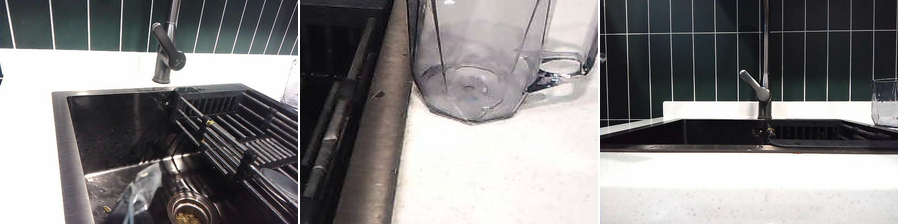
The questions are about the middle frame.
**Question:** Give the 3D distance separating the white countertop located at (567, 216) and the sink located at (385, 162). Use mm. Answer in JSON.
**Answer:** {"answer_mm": 83}

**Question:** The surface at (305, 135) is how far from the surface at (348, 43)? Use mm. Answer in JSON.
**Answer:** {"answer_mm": 83}

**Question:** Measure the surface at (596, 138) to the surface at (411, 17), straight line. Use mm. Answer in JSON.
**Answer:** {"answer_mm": 114}

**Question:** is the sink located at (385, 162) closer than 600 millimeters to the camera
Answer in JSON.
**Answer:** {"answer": true}

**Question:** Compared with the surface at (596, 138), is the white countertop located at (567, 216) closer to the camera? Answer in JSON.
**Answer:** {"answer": true}

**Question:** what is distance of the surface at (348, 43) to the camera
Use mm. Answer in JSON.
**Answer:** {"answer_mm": 387}

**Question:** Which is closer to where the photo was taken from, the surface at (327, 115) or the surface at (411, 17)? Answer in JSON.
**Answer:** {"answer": "surface at (411, 17)"}

